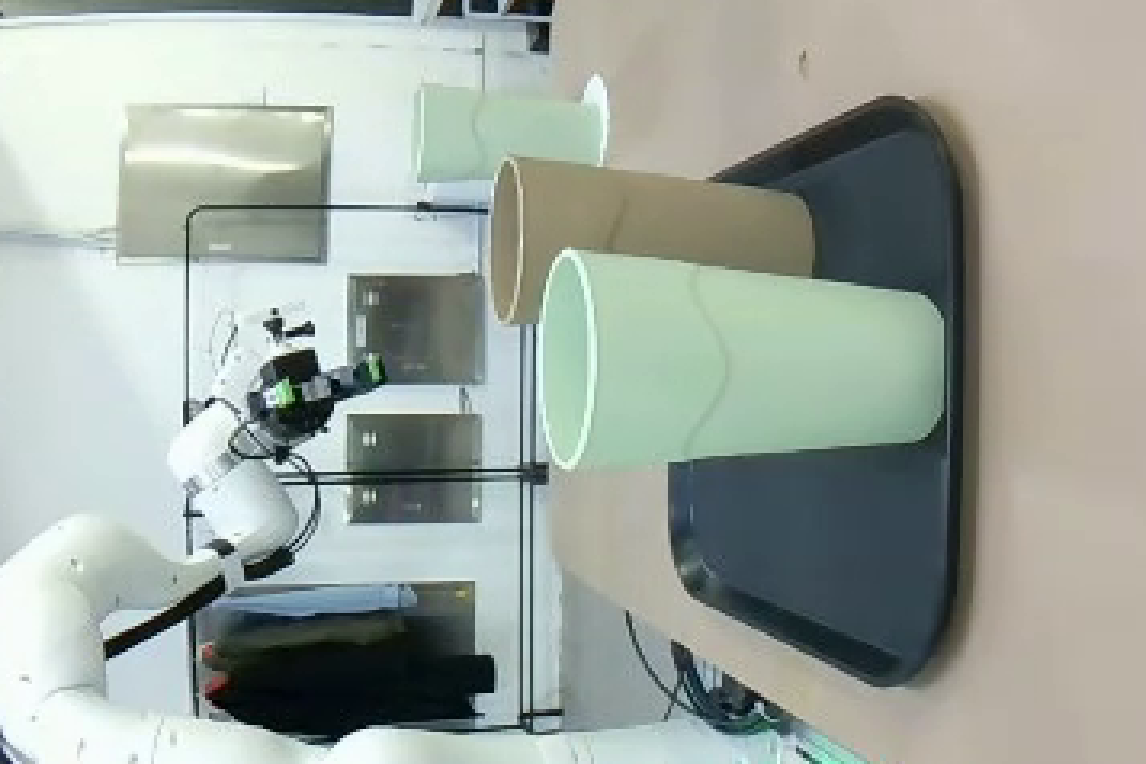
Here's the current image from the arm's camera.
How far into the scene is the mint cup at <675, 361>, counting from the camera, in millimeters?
423 millimeters.
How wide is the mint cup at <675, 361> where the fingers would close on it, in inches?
Roughly 2.8 inches.
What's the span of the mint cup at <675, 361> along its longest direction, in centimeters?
Somewhere around 16.9 centimeters.
